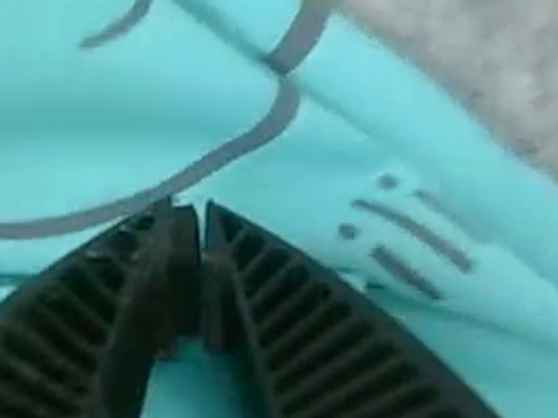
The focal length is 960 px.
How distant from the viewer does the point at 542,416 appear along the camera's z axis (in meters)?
0.137

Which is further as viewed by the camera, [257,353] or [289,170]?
[289,170]

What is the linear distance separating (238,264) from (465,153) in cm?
3.8

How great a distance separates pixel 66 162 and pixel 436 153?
5.1 centimetres

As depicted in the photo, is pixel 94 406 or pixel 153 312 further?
pixel 153 312

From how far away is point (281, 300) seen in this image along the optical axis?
114 millimetres

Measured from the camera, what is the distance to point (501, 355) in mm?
137

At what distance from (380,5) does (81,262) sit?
59 mm

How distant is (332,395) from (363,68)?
0.052 m

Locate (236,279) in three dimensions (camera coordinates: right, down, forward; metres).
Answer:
(-0.005, 0.008, 0.117)

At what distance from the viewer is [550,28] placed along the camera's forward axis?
0.144 m

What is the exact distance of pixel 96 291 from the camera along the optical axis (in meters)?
0.114

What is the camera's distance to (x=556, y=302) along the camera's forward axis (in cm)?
13.5

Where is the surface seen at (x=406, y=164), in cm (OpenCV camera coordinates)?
(1.8, -0.6, 13.5)

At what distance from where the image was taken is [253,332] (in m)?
0.108

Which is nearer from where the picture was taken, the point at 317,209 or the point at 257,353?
the point at 257,353

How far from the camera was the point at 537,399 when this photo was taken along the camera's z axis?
0.449 feet

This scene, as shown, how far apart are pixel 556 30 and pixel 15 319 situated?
0.089m

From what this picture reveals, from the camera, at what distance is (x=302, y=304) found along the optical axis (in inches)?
4.41

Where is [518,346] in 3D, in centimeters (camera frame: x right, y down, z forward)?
(3.3, 1.9, 13.7)
